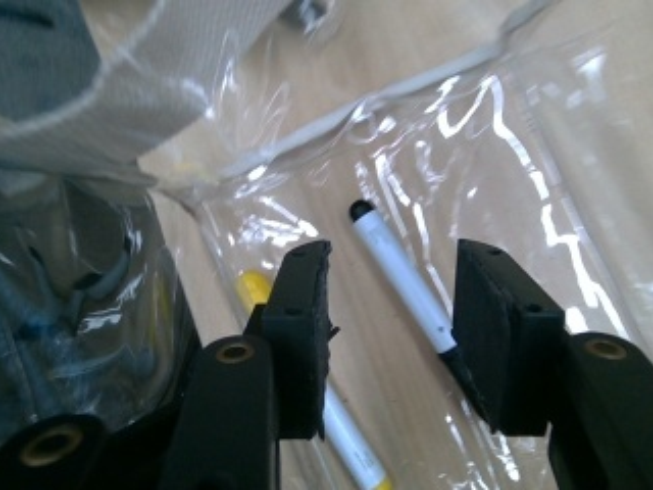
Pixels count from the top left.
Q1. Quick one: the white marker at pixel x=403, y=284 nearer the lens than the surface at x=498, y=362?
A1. No

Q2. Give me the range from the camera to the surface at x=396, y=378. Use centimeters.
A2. Maybe 23.6 cm.

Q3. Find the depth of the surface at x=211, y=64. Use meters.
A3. Somewhere near 0.103 m.

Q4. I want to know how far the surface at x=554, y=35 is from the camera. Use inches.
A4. Somewhere near 9.7 in.

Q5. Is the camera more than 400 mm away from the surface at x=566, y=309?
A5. No

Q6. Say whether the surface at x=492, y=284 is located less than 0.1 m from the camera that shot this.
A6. Yes

